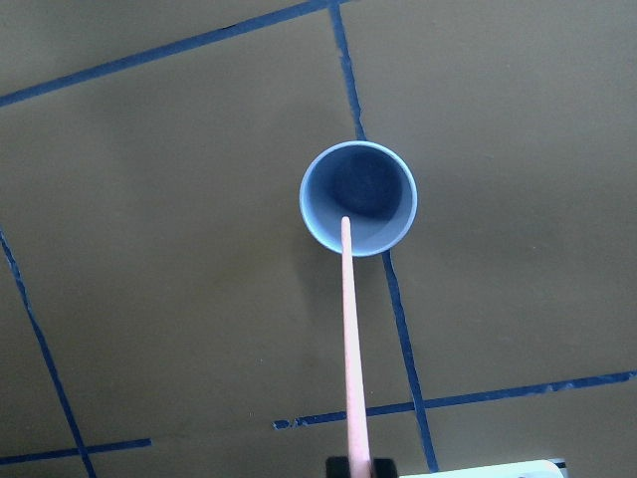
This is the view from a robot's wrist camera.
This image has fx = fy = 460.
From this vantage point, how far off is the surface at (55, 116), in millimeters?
458 mm
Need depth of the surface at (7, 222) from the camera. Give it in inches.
19 in
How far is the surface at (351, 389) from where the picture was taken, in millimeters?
185 mm
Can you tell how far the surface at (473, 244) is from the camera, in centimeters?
43 cm
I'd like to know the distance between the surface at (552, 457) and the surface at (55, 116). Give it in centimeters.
61 cm
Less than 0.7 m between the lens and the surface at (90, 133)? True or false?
true
